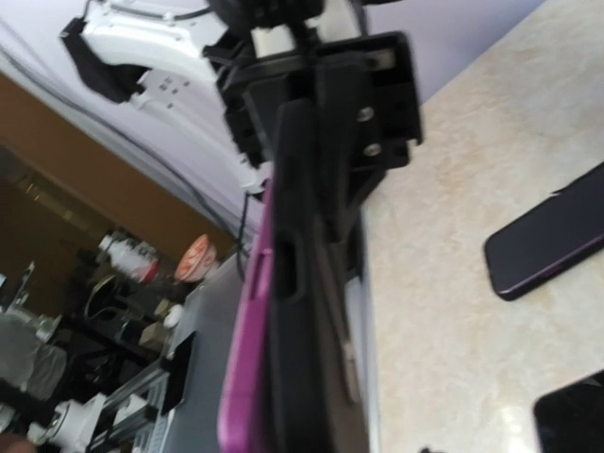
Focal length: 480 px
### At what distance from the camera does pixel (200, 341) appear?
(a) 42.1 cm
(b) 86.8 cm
b

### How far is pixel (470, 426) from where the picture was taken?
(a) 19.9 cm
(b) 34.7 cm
b

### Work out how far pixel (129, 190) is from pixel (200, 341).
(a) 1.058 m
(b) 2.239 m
a

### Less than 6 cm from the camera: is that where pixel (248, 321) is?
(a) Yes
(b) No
b

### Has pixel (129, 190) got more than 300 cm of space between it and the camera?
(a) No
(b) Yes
a

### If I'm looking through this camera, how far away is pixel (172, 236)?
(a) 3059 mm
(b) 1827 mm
b

